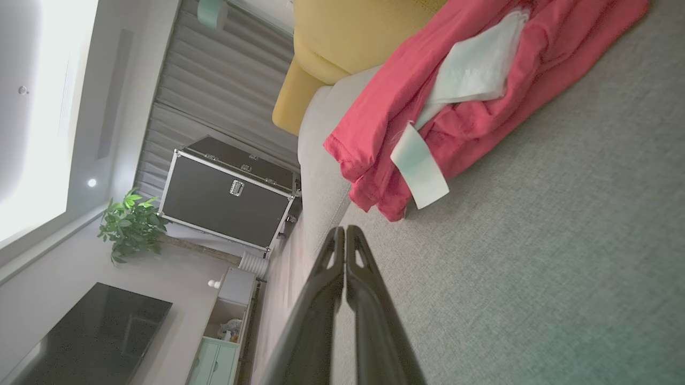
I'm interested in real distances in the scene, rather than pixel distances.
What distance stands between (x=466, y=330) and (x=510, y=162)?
10.8cm

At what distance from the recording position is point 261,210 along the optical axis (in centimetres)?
274.6

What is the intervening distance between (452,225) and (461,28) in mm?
130

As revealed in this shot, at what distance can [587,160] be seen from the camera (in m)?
0.129

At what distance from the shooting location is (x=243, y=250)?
3.768 m

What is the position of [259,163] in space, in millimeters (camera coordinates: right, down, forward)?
(-1006, -613, 3194)

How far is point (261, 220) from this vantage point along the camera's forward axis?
279.1 cm

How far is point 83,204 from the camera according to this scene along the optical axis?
309.4cm

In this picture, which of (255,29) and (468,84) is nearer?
(468,84)

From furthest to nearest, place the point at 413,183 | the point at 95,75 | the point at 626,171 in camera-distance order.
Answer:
the point at 95,75
the point at 413,183
the point at 626,171

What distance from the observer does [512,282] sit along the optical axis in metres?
0.141

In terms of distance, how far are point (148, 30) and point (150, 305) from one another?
2973 mm

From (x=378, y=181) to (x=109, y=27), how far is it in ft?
11.752

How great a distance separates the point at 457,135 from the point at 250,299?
300.1 cm

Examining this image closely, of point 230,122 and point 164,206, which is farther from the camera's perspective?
point 230,122

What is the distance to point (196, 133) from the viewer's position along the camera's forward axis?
3376 mm

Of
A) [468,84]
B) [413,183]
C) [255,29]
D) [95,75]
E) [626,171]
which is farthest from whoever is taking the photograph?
[255,29]

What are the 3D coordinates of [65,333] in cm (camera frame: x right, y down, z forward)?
(-218.8, 94.9, 196.5)

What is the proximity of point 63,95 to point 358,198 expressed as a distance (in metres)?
3.297

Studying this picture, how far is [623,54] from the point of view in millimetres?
130

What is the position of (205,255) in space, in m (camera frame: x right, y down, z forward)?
(-1.854, 0.568, 3.553)

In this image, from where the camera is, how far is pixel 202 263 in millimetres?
3400

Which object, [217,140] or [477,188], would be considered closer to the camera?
[477,188]
